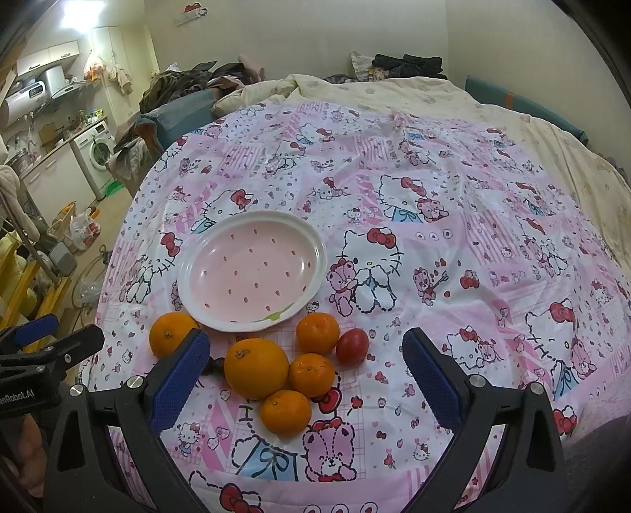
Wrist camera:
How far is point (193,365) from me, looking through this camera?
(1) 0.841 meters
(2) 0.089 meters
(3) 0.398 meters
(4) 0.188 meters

(2) 0.089 meters

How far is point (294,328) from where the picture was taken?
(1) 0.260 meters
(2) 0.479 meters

(1) 0.260 meters

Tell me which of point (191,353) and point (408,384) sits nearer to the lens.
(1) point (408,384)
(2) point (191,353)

(2) point (191,353)

